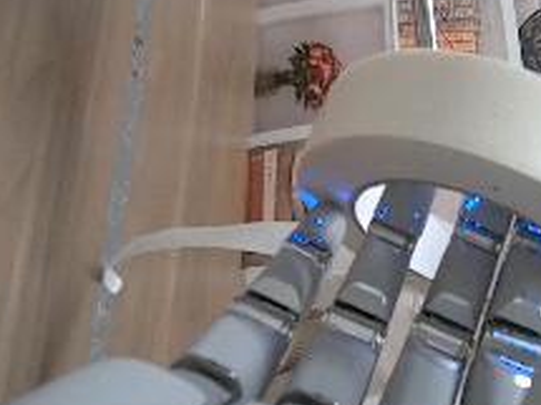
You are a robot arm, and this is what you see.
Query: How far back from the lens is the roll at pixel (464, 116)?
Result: About 0.120 meters
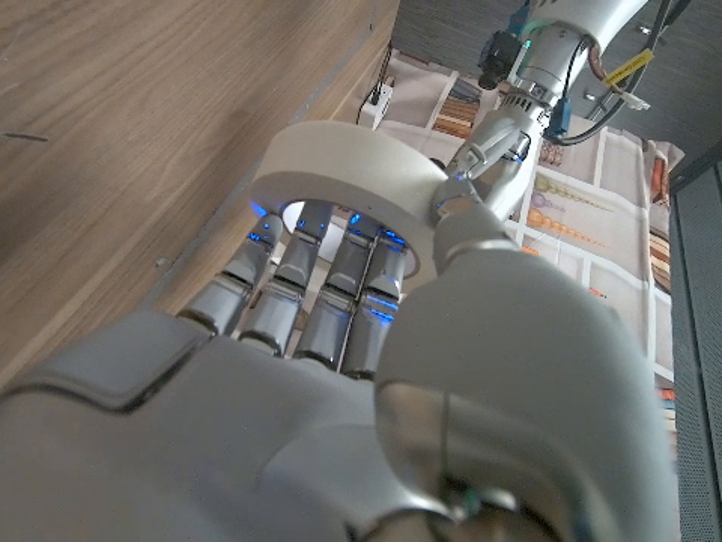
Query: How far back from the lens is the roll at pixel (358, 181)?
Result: About 0.126 meters
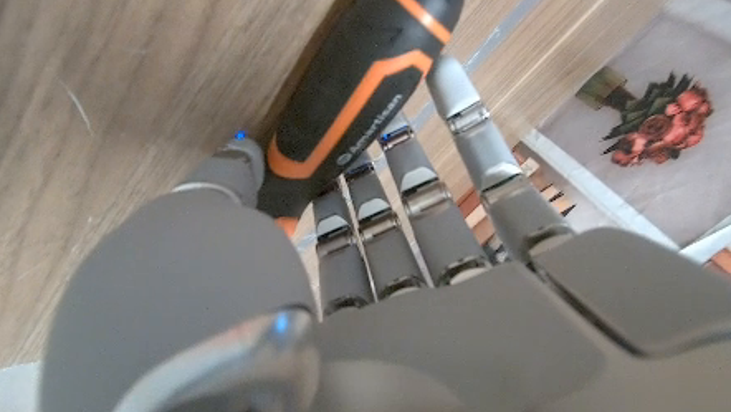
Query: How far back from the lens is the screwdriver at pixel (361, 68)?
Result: About 0.118 meters
